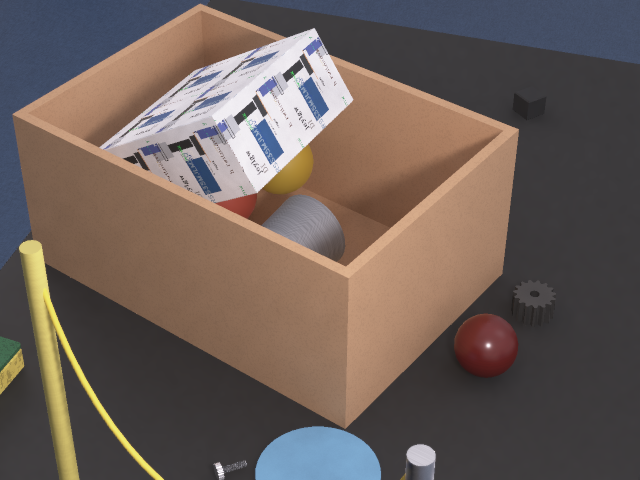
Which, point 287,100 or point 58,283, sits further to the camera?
point 58,283

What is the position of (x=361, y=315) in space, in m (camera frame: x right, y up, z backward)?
(0.034, -0.061, -1.095)

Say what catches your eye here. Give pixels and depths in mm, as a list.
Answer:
- bolt [227,468]: 1109 mm
- ball [486,345]: 1169 mm

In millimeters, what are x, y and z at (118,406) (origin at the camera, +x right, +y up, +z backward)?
(-176, -145, -1177)

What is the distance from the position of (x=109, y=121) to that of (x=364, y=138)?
0.827ft

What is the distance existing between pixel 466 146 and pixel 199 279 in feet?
0.92

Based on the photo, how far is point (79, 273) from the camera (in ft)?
4.26

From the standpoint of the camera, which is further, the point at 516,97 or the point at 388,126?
the point at 516,97

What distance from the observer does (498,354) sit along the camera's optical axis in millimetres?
1171

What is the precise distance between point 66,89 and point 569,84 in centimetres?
62.6

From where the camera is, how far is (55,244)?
129.8 cm

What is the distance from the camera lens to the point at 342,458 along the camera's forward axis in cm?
112.5

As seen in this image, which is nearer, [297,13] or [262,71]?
[262,71]

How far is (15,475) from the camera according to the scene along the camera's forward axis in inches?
43.89

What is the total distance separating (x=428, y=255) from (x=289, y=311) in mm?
133

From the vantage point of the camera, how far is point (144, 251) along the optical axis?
1.21m

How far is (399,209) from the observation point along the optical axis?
1.35 metres

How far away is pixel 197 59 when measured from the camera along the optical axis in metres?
1.41
